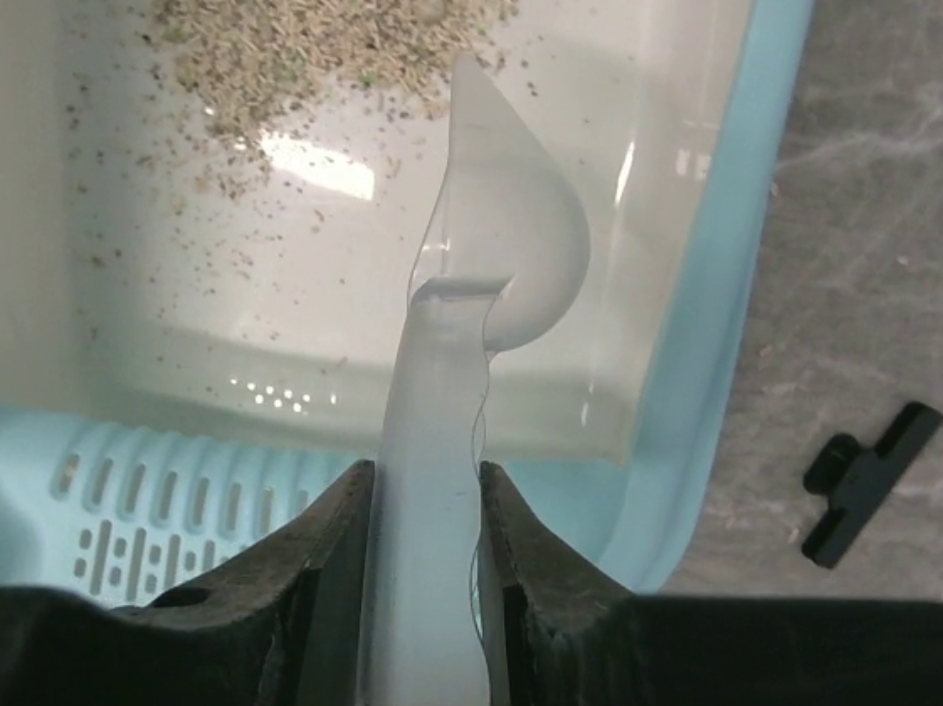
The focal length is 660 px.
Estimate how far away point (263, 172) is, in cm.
31.8
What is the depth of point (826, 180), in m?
0.32
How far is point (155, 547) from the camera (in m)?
0.26
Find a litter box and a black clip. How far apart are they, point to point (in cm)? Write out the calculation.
Litter box: at (147, 355), depth ≈ 34.4 cm
Black clip: at (853, 474), depth ≈ 34.3 cm
Offset in the image plane ≈ 37.5 cm
Depth offset = 34.4 − 34.3 = 0.1 cm
Straight-line distance = √(offset in the image plane² + depth offset²) = √(37.5² + 0.1²) = 37.5 cm
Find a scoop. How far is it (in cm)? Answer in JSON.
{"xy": [498, 273], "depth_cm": 16.3}
